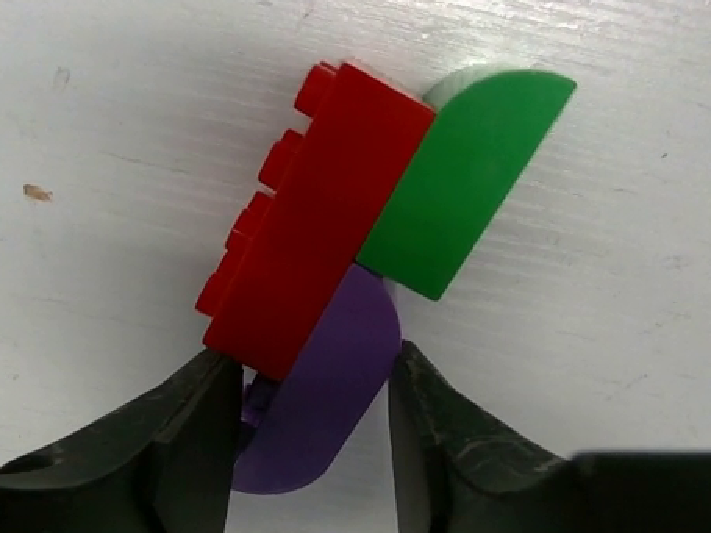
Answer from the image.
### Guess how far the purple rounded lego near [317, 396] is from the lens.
Looks like 13.7 cm.

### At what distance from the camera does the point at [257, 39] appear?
13.5 cm or so.

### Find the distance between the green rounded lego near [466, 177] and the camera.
12.2 cm from the camera.

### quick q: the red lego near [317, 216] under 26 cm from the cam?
yes

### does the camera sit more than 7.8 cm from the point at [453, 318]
yes

